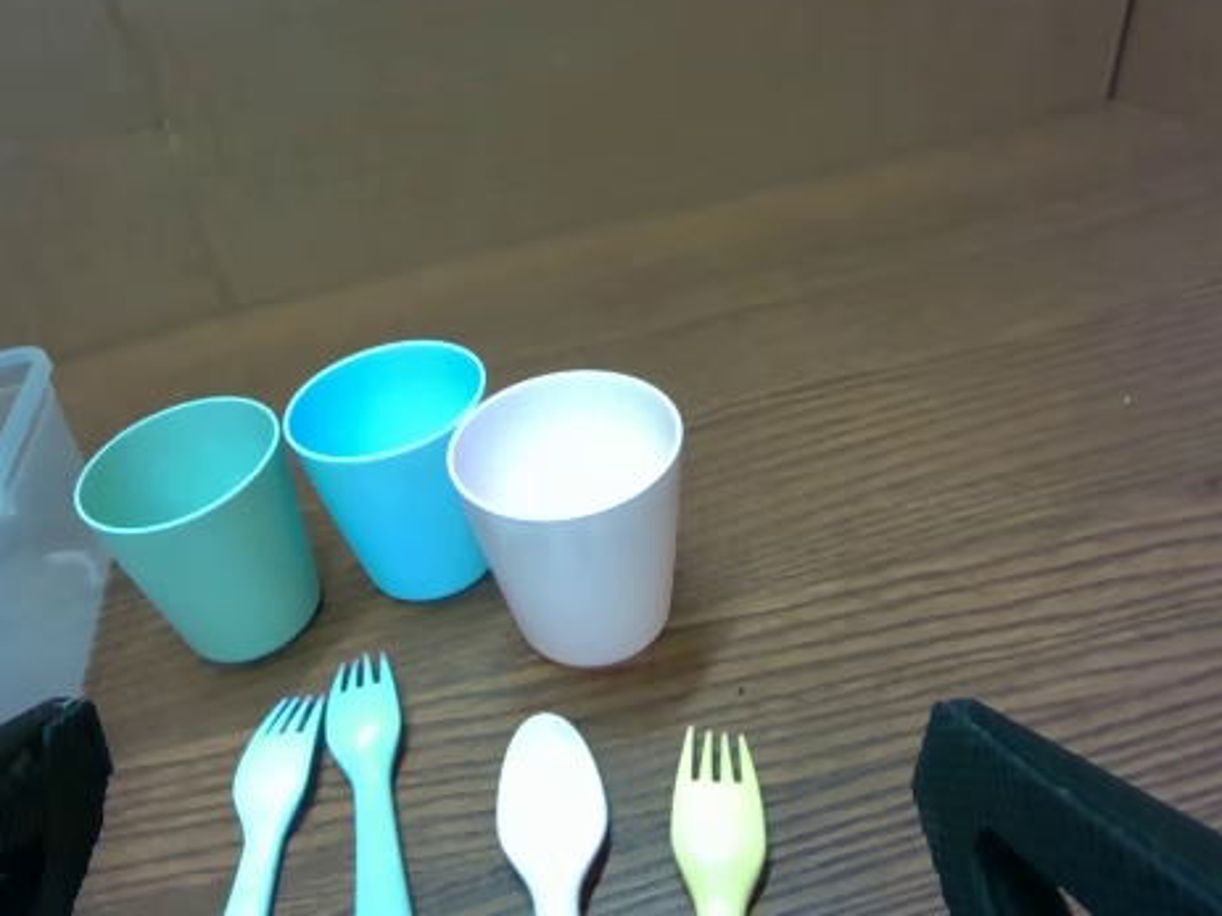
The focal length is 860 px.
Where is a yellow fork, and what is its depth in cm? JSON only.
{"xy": [713, 798], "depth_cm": 24.4}
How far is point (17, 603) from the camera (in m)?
0.314
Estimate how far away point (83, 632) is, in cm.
35.9
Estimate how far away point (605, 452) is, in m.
0.302
